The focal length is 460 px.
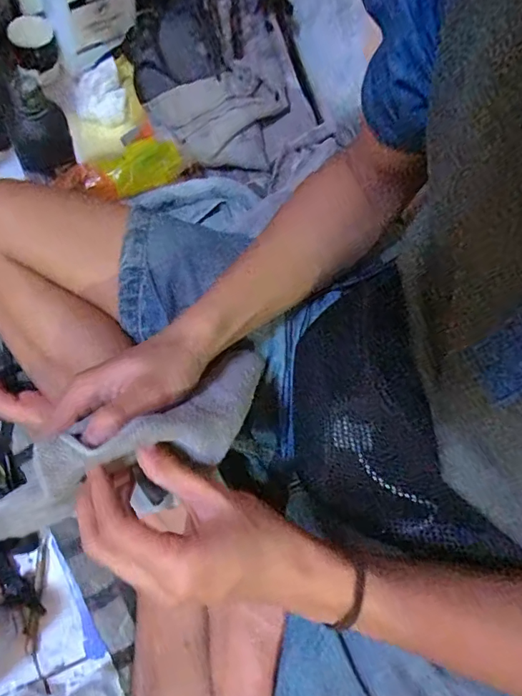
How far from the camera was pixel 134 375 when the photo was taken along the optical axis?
281 mm

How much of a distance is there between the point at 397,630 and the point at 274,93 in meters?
0.705

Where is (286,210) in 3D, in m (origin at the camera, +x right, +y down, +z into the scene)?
(0.013, -0.115, 0.421)

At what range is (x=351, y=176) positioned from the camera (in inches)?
17.35

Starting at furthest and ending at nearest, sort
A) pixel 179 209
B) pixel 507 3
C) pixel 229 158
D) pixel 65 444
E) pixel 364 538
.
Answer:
pixel 229 158, pixel 179 209, pixel 364 538, pixel 507 3, pixel 65 444

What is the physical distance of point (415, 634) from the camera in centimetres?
28.6

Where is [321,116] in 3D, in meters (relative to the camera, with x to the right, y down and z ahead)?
(0.071, -0.328, 0.725)

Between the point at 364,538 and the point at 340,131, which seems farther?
the point at 340,131

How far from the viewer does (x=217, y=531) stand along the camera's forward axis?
0.239m

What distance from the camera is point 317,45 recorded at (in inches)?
28.69

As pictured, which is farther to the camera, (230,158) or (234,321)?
(230,158)

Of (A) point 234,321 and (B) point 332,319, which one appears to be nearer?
(A) point 234,321

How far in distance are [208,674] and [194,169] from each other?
577 mm

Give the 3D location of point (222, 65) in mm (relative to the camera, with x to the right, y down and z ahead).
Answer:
(-72, -414, 722)

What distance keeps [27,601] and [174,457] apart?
301mm

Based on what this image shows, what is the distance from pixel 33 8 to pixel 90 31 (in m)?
0.113

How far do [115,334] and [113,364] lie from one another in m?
0.135

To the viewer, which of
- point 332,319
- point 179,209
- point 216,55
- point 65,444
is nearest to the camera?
point 65,444

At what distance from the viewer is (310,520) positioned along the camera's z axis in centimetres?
39.6

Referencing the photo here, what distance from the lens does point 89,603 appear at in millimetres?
425

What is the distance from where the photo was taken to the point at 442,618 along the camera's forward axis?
29.0 centimetres

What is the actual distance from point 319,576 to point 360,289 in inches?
9.84

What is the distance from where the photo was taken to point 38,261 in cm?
39.7
